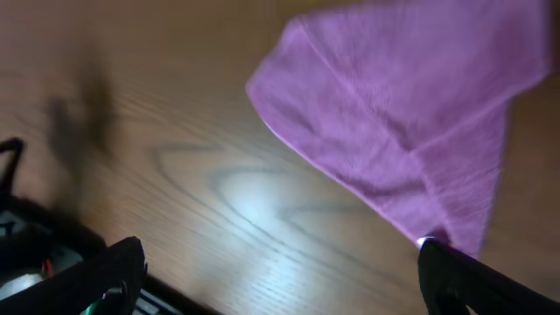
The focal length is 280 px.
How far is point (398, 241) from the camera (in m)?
0.277
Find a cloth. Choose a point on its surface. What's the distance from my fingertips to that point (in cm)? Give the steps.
Where the fingertips would meet: at (276, 260), depth ≈ 9.5 cm
Cloth: at (402, 114), depth ≈ 27.0 cm
Forward = object depth - fingertip depth = 27.0 - 9.5 = 17.5 cm
Right of the fingertips ≈ 12.0 cm
Down from the fingertips ≈ -7.5 cm
Distance = sqrt(forward^2 + right^2 + down^2) = sqrt(17.5^2 + 12.0^2 + (-7.5)^2) = 22.5 cm
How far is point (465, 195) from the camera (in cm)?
25.5
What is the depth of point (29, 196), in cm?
46.4
